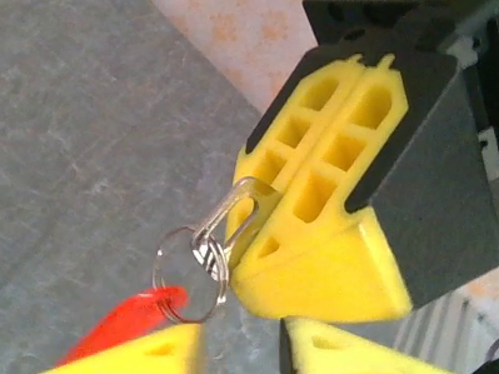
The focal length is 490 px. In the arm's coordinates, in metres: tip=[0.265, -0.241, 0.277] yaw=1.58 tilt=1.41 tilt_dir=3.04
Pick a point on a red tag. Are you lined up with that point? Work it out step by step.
Red tag: at (138, 315)
Where the gripper would land, going straight down: below the image
Error right in the image ≈ -0.011 m
Error up in the image ≈ 0.018 m
Image right, in the arm's axes = (cos(yaw), sin(yaw)) = (cos(1.58), sin(1.58)) = (-0.009, 1.000)
Image up, in the arm's axes = (-sin(yaw), cos(yaw)) = (-1.000, -0.009)
Move = error right × image right + error up × image up = -0.011 × (-0.009, 1.000) + 0.018 × (-1.000, -0.009) = (-0.018, -0.011) m
New position = tip + move = (0.265, -0.241) + (-0.018, -0.011) = (0.247, -0.252) m
Length of the move = √((-0.018)² + (-0.011)²) = 0.021 m
Lined up (within 0.02 m)? 0.021 ≥ 0.02, so no
